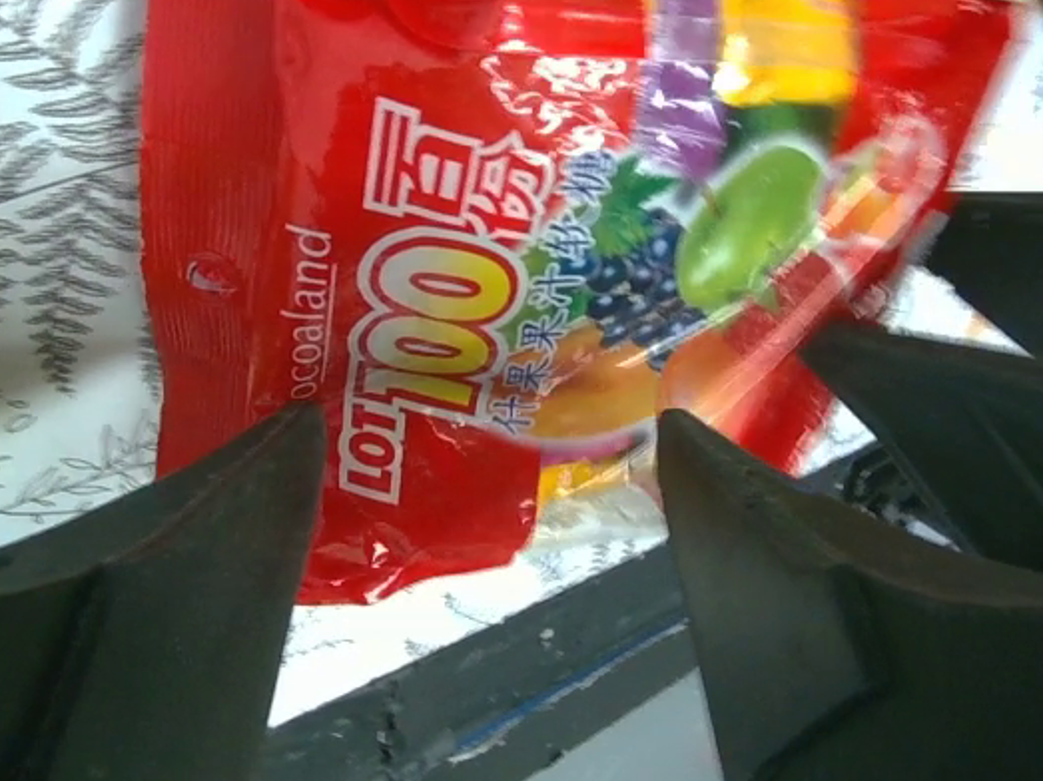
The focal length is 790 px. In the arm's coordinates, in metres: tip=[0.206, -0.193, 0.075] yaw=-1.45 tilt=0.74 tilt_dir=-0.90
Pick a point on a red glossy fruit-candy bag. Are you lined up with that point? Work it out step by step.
Red glossy fruit-candy bag: at (523, 160)
Where the gripper would land if lowered straight down: (485, 422)
Offset right in the image ≈ 0.001 m
Offset up in the image ≈ 0.052 m
Image right, in the arm's axes = (cos(yaw), sin(yaw)) = (cos(-1.45), sin(-1.45)) = (0.121, -0.993)
Image up, in the arm's axes = (-sin(yaw), cos(yaw)) = (0.993, 0.121)
Move = offset right * image right + offset up * image up = 0.001 * (0.121, -0.993) + 0.052 * (0.993, 0.121) = (0.052, 0.005) m
Goal = tip + move = (0.206, -0.193) + (0.052, 0.005) = (0.258, -0.188) m
Length of the move = sqrt(0.052^2 + 0.005^2) = 0.052 m
Lined up (within 0.02 m)? 0.052 >= 0.02, so no
